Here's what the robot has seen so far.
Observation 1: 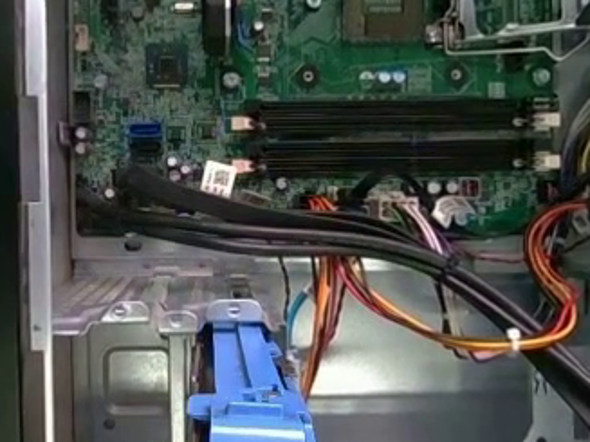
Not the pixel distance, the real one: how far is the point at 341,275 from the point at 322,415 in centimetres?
11.3 cm
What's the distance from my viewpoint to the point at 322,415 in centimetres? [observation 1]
38.7 cm
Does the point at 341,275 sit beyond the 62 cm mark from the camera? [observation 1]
nope
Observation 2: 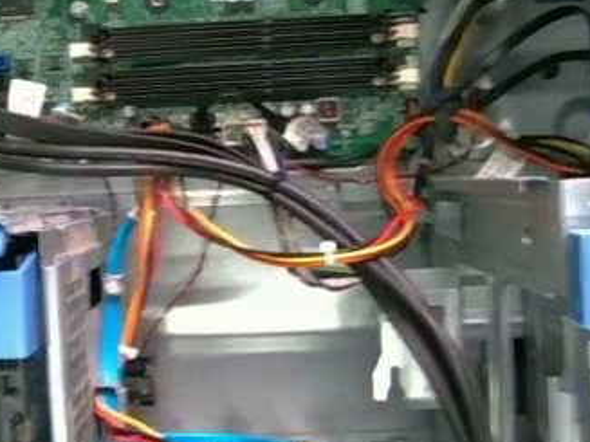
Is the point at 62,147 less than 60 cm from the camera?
yep
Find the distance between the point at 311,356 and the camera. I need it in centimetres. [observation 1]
31.5 cm
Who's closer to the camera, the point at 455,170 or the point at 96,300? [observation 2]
the point at 96,300
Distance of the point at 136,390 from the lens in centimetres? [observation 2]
34.8 cm
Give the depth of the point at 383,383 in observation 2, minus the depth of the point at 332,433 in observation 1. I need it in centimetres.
-7.6 cm
